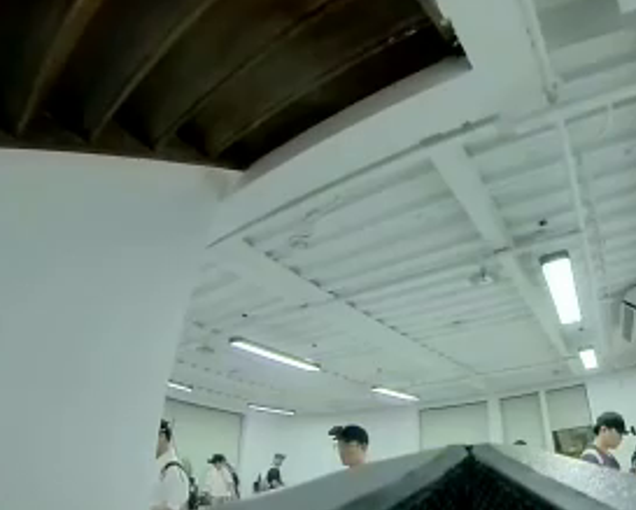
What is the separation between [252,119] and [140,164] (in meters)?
0.514

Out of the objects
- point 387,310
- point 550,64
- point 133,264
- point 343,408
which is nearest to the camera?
point 550,64

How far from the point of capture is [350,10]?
1.052m

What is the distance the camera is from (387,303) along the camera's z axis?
3235mm

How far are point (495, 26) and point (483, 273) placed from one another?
4.891 ft

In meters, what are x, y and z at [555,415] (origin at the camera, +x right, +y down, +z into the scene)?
(3.071, 2.256, 3.728)

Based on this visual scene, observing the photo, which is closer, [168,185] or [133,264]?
[133,264]

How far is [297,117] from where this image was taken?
65.63 inches

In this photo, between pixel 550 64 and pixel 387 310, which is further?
pixel 387 310

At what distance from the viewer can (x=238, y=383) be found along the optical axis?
558.4 cm

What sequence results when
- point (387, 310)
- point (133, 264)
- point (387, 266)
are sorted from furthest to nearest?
1. point (387, 310)
2. point (387, 266)
3. point (133, 264)

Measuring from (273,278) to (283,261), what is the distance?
0.583 ft

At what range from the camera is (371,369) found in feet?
15.544

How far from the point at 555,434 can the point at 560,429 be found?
0.093 m

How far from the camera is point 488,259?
2085 millimetres

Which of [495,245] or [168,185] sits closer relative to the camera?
[168,185]

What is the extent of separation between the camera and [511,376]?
4.113 m

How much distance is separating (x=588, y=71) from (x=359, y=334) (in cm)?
325.6

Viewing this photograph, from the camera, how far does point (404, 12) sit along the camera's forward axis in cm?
101.8

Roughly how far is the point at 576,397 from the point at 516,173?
389.2cm

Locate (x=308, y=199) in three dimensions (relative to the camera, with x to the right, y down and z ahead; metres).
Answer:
(-0.052, -0.283, 1.853)

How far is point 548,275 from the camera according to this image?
1.890 metres

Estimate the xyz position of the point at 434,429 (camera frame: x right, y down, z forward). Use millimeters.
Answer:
(1600, 2666, 4757)
